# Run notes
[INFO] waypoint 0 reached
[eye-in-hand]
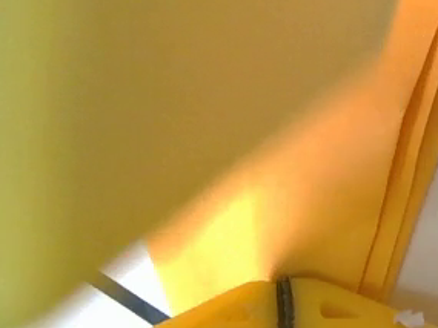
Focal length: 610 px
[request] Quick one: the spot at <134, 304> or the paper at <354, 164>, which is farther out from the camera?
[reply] The spot at <134, 304>
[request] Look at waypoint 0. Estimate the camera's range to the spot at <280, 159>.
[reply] ~3.4 inches
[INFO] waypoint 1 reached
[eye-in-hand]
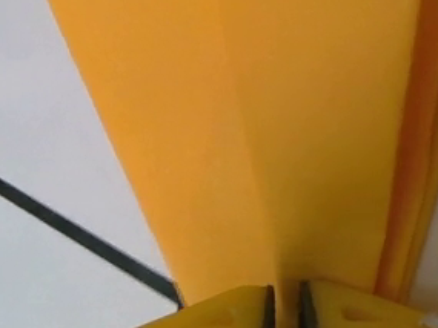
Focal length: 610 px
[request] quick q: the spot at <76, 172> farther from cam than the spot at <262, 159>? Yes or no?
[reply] Yes
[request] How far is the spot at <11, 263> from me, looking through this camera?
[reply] ~5.5 inches
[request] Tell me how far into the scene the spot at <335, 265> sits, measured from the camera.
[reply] ~3.5 inches
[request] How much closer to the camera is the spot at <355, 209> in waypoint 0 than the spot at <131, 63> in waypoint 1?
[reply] 0.8 inches
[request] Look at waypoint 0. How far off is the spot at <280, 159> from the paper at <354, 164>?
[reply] ~0.4 inches
